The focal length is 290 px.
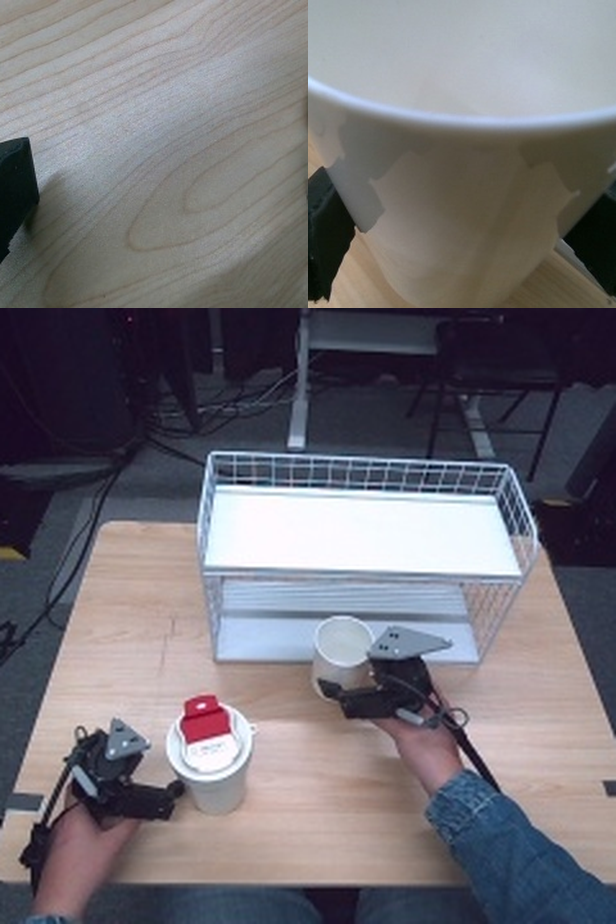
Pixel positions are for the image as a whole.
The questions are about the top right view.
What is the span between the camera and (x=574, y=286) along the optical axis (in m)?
0.172

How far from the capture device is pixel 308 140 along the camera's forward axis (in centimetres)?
22.6

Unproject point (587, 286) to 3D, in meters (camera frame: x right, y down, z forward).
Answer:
(0.071, 0.075, 0.172)

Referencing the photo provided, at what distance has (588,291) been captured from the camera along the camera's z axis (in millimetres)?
171

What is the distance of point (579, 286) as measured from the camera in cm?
17.2

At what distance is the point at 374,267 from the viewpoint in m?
0.164

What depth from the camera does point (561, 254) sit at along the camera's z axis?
0.183m

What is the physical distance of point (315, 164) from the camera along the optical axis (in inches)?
8.27

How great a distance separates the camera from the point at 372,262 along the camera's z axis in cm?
16.6

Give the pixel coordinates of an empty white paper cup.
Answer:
(480, 159)
